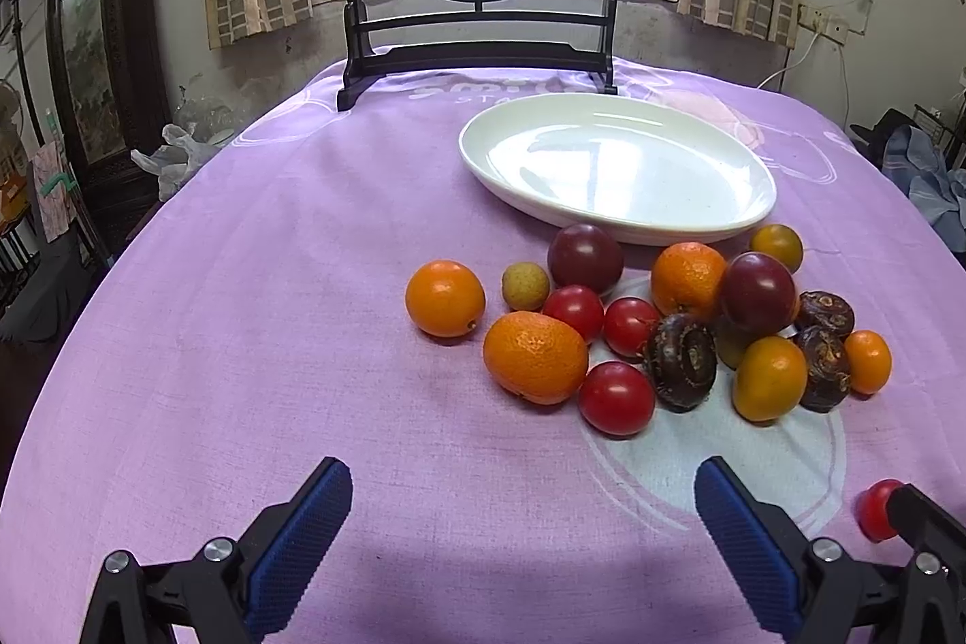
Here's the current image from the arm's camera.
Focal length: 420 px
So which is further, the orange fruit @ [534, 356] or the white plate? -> the white plate
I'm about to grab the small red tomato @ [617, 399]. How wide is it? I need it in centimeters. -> about 3.2 cm
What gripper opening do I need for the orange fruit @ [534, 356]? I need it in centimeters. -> about 4.3 cm
